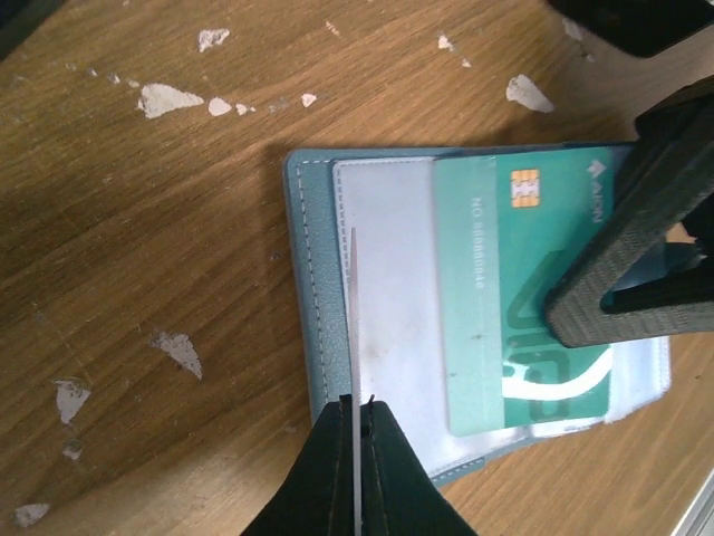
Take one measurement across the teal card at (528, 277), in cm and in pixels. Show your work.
Real span ≈ 8.3 cm
Edges: (521, 153), (538, 421)
Span in the image = √((538 - 521)² + (421 - 153)²) = 269 px
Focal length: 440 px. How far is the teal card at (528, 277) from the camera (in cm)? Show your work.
Distance = focal length · real span / span in the image = 440 · 8.3 / 269 = 13.6 cm
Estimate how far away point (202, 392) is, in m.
0.11
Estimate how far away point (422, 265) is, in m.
0.12
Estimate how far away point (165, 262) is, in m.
0.10
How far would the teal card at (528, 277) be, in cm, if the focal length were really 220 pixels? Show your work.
Distance = focal length · real span / span in the image = 220 · 8.3 / 269 = 6.8 cm
